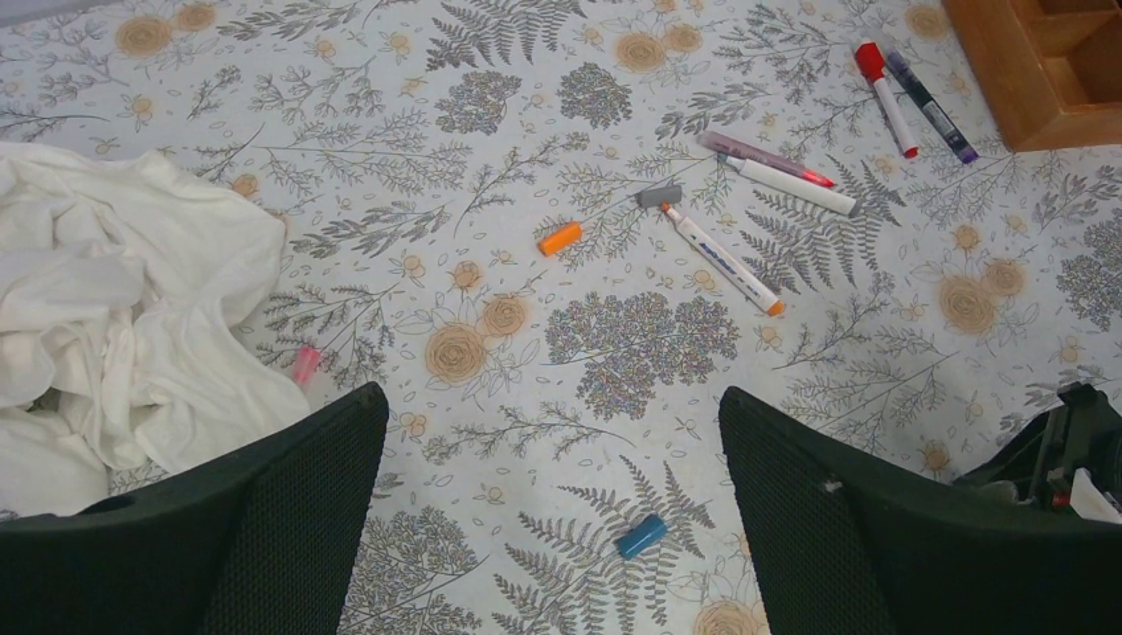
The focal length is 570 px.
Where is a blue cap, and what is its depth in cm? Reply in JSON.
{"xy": [648, 532], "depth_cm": 33.8}
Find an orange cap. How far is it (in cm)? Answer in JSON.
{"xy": [566, 234], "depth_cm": 39.4}
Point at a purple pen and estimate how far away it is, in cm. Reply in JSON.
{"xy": [715, 139], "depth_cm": 43.0}
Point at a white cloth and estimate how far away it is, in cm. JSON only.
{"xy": [142, 252], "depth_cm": 36.2}
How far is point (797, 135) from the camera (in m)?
0.446
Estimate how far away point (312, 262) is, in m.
0.386
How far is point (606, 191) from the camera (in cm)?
41.8
